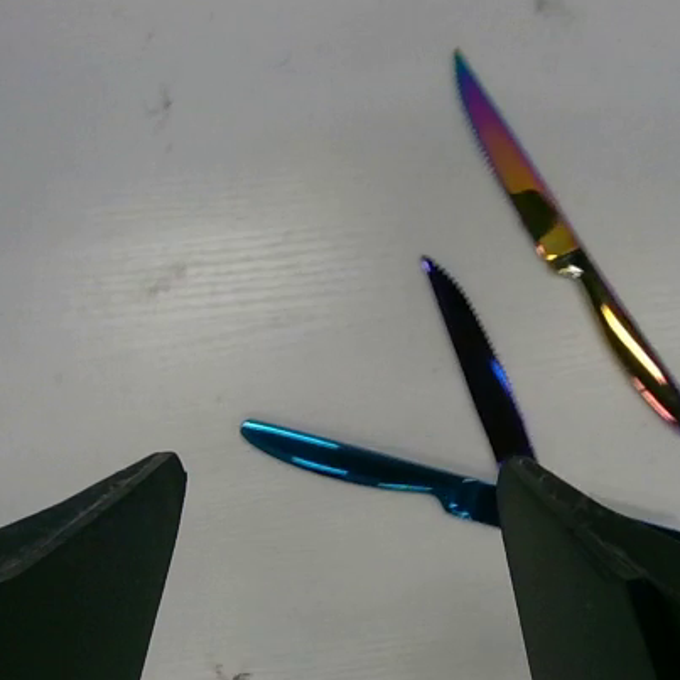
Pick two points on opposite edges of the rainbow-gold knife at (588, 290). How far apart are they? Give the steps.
True span ≈ 19.4 cm
Edge pixels: (459, 92), (679, 429)
Apparent span = √((679 − 459)² + (429 − 92)²) = 402 px
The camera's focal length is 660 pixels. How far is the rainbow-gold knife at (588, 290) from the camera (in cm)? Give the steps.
Distance from the camera = focal length × true span ÷ apparent span = 660 × 19.4 ÷ 402 = 31.9 cm
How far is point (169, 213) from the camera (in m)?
0.312
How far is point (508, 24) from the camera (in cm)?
32.0
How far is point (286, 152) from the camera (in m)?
0.314
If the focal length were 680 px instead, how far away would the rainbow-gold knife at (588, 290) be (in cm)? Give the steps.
Distance from the camera = focal length × true span ÷ apparent span = 680 × 19.4 ÷ 402 = 32.8 cm
